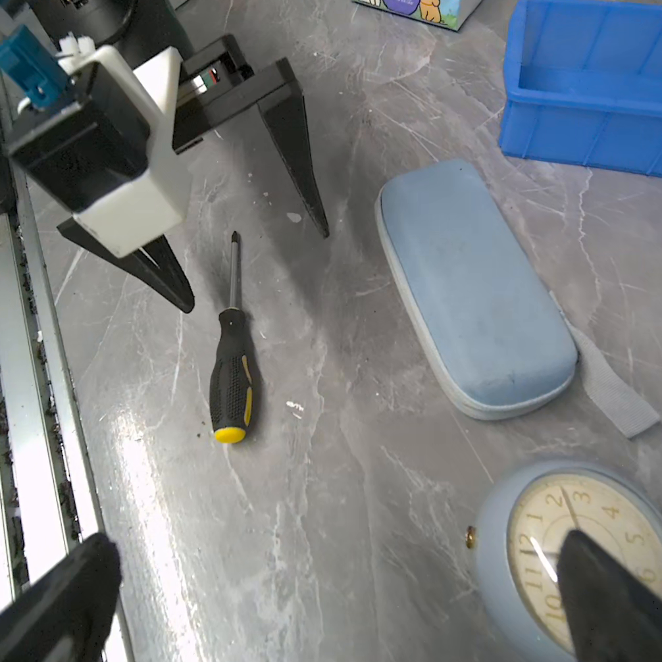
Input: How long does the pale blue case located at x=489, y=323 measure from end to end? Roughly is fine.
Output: about 169 millimetres
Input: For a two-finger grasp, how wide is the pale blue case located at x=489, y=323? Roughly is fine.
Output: about 79 millimetres
